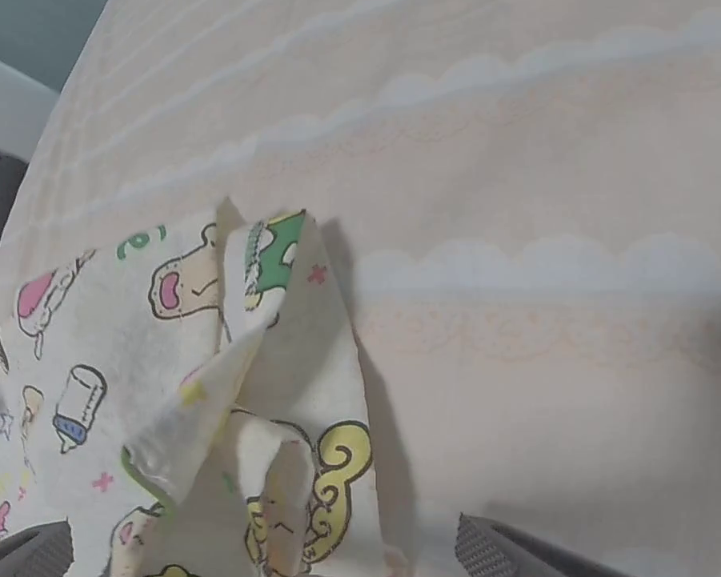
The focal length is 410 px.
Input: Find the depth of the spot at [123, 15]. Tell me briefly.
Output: Approximately 56.6 cm.
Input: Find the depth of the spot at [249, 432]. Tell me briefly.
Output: 10.4 cm, roughly.
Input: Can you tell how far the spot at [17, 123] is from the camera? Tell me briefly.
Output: Looks like 161.8 cm.
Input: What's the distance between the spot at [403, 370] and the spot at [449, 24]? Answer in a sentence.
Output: I get 14.6 cm.
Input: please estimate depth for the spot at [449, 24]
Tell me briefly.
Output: About 16.7 cm from the camera.
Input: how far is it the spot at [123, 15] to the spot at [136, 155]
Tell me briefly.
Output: Close to 50.4 cm.
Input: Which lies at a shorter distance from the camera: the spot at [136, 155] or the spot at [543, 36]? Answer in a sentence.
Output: The spot at [543, 36] is the nearer one.
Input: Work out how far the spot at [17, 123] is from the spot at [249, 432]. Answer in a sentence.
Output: They're about 247.8 cm apart.
